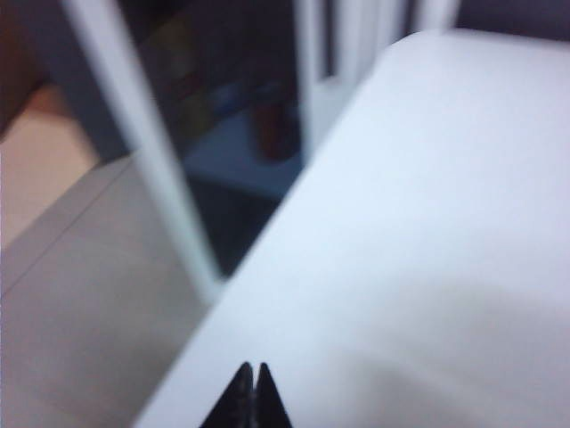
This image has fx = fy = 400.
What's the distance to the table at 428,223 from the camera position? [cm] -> 21.7 centimetres
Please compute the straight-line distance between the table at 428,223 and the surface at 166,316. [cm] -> 98.2 centimetres
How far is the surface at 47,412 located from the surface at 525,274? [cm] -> 108.6 centimetres
